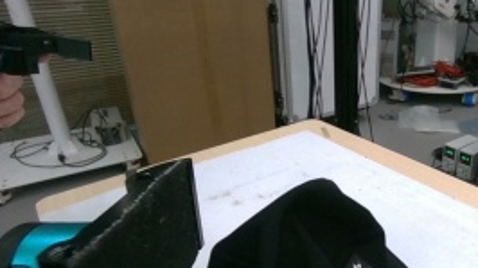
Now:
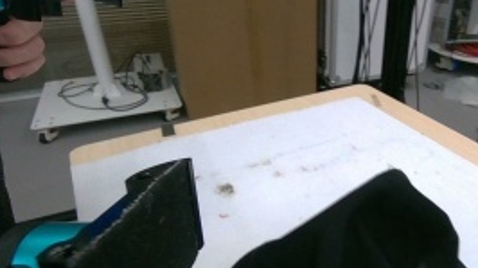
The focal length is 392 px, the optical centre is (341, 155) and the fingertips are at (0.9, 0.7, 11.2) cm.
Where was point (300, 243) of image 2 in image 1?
[245, 235]
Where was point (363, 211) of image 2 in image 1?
[296, 208]
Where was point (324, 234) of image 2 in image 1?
[263, 226]
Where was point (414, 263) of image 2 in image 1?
[348, 254]
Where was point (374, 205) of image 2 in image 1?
[304, 204]
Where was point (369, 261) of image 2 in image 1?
[304, 248]
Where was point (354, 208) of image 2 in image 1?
[287, 205]
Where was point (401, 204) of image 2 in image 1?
[328, 202]
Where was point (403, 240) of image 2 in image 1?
[336, 235]
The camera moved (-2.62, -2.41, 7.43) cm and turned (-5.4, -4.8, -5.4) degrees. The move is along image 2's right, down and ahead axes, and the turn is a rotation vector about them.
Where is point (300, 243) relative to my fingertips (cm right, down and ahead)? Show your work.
Match in image 1: (245, 235)
Lens distortion: small
With the camera's turn undone = (245, 235) rotated by (5.4, 4.8, 5.4) degrees = (275, 189)
Disparity in y = 189 - 243 = -54 px
Pixels from centre = 189 - 155 = 34 px
Depth = (focal length * move down - pixels from centre * move ahead) / disparity = (392 * (-2.41) - 34 * 7.43) / (-54) = (-944.72 - 252.62) / (-54) = -1197.34 / (-54) = 22.2 cm
Right of the camera = (x - centre x) * depth / focal length = (300 - 341) * 22.2 / 392 = -2.3 cm
Down from the camera = (y - centre y) * depth / focal length = (243 - 155) * 22.2 / 392 = 5.0 cm
Offset = (right, down, depth) - fingertips = (-2.3, 5.0, 22.2) - (0.9, 0.7, 11.2) = (-3.2, 4.3, 11.0) cm
Between the fingers? no
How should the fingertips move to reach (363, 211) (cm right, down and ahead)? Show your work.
Match in image 1: (296, 208)
Lens distortion: small
With the camera's turn undone = (296, 208) rotated by (5.4, 4.8, 5.4) degrees = (326, 168)
Disparity in y = 168 - 211 = -43 px
Pixels from centre = 168 - 155 = 13 px
Depth = (focal length * move down - pixels from centre * move ahead) / disparity = (392 * (-2.41) - 13 * 7.43) / (-43) = (-944.72 - 96.59) / (-43) = -1041.31 / (-43) = 24.2 cm
Right of the camera = (x - centre x) * depth / focal length = (363 - 341) * 24.2 / 392 = 1.4 cm
Down from the camera = (y - centre y) * depth / focal length = (211 - 155) * 24.2 / 392 = 3.5 cm
Offset = (right, down, depth) - fingertips = (1.4, 3.5, 24.2) - (0.9, 0.7, 11.2) = (0.5, 2.8, 13.0) cm
Between the fingers? no
